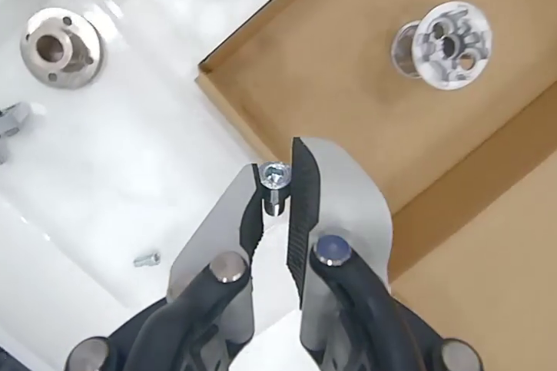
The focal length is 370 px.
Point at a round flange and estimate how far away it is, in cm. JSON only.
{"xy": [61, 46], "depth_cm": 26.6}
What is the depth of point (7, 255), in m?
0.30
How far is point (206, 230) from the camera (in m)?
0.10
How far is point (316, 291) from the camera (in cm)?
8.5
